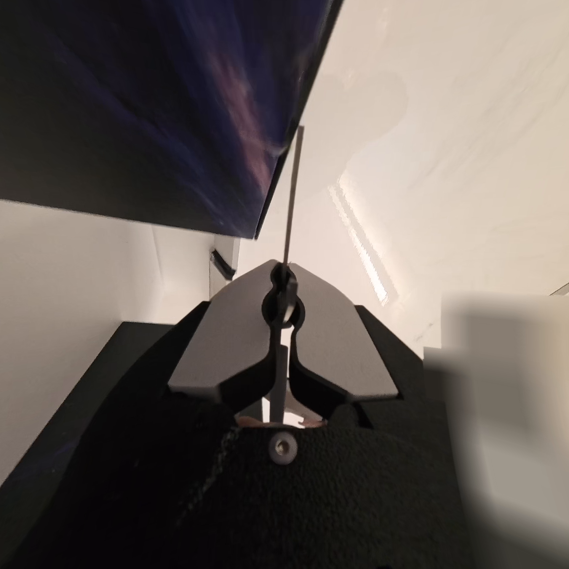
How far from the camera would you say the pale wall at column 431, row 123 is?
It's roughly 45.0 cm from the lens.
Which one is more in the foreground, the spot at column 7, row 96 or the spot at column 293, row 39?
The spot at column 293, row 39, by the look of it.
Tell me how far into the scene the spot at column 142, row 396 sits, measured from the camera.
About 6.1 cm from the camera.
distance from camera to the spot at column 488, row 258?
Somewhere near 72.0 cm.
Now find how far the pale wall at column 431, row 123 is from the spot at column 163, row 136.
Best guess: 54.9 cm.
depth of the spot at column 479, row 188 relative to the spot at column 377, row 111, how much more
Estimated 12.2 cm.
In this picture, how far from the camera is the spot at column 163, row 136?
The camera is 8.2 cm from the spot at column 163, row 136.
